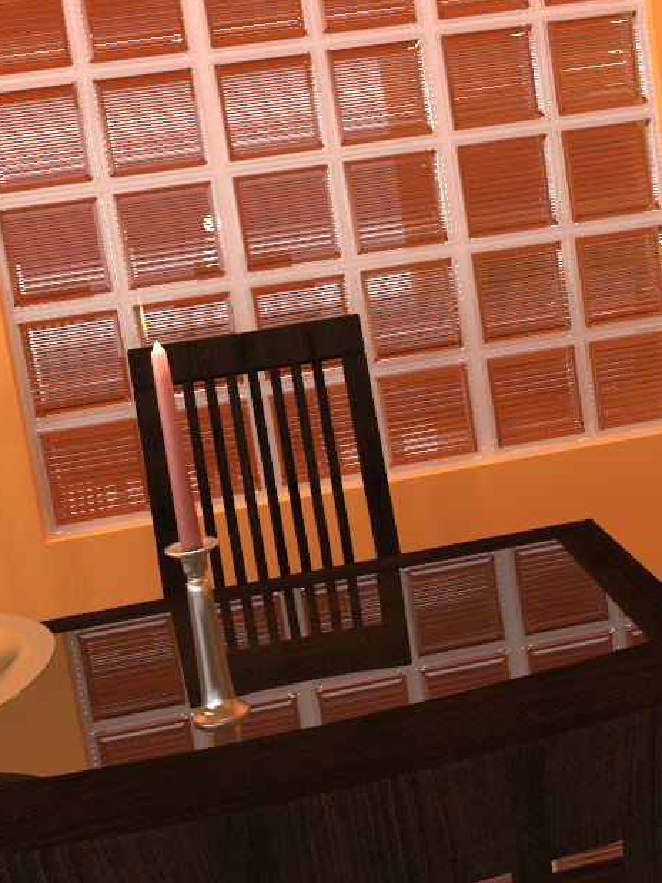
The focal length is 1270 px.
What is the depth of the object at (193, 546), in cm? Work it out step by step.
Edges: (157, 343), (222, 744)
Real size ≈ 30.1 cm
Size in the image = √((222 - 157)² + (744 - 343)²) = 406 px
Distance = focal length · real size / size in the image = 1270 · 30.1 / 406 = 94.2 cm
